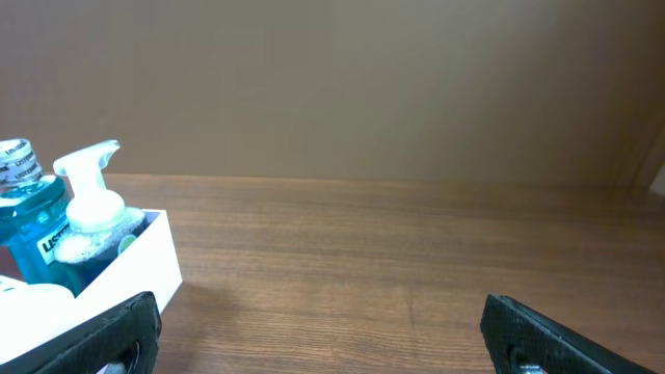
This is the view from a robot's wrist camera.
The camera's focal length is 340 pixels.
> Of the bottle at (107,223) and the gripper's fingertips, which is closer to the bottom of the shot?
the gripper's fingertips
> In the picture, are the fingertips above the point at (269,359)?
yes
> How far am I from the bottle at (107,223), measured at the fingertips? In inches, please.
10.3 inches
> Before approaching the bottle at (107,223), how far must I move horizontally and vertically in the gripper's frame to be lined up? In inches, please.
left: 7.3 inches / down: 2.9 inches
